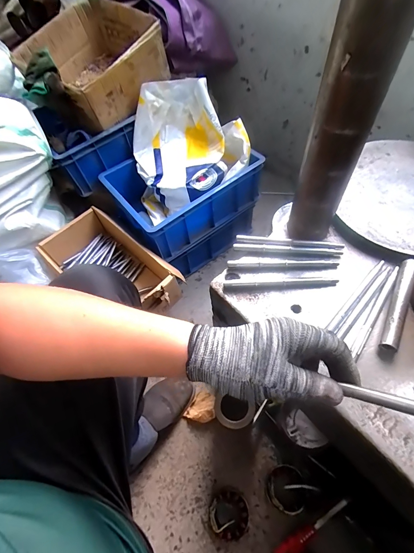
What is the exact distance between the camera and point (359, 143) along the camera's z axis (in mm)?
321

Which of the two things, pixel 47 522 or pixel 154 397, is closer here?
pixel 47 522

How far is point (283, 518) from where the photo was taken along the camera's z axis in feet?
2.00

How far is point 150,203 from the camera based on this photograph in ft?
2.85

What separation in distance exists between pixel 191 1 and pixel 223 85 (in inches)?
14.63

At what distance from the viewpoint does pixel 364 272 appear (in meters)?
0.41

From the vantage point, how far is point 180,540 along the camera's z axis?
2.016ft

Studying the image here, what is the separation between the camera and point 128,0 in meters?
0.83

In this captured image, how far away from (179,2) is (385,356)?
0.97m

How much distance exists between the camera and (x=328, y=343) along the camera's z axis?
0.26 m

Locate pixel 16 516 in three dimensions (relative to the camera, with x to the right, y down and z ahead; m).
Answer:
(-0.174, 0.219, 0.265)

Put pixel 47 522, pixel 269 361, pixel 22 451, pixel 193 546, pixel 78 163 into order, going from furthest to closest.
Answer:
pixel 78 163 > pixel 193 546 > pixel 22 451 > pixel 47 522 > pixel 269 361

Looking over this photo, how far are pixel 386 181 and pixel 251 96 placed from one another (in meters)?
0.79

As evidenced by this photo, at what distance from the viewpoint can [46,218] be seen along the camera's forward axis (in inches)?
31.94

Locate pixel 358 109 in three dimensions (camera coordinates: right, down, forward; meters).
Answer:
(0.151, -0.167, 0.288)

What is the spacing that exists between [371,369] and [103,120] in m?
0.80

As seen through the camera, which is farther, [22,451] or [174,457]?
[174,457]

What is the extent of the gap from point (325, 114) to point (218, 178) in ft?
1.75

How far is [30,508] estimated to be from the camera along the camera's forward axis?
0.28 m

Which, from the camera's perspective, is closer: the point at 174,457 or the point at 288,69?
the point at 174,457

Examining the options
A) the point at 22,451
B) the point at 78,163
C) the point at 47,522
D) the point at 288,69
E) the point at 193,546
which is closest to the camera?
the point at 47,522

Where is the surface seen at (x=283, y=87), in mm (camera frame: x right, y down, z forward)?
(257, -633, 967)

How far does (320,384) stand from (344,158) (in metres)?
0.26
